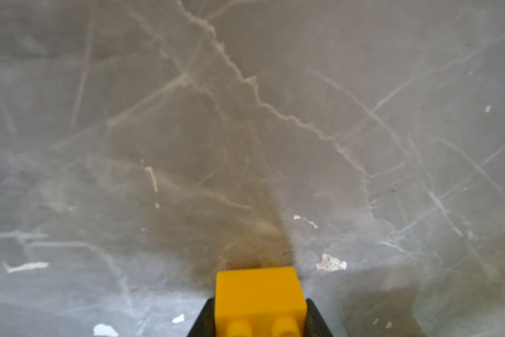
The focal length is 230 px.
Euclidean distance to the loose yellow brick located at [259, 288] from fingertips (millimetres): 13
